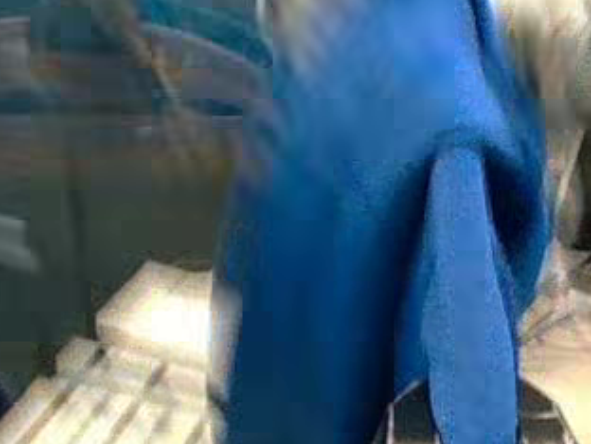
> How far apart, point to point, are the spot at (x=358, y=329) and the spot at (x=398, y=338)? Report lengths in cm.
1
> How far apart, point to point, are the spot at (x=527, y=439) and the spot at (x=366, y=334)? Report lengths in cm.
5
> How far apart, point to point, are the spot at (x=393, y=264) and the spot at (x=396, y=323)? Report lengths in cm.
1
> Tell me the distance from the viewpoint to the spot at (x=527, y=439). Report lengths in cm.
8
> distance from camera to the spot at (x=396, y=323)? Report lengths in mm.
118
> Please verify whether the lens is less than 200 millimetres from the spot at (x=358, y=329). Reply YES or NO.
YES
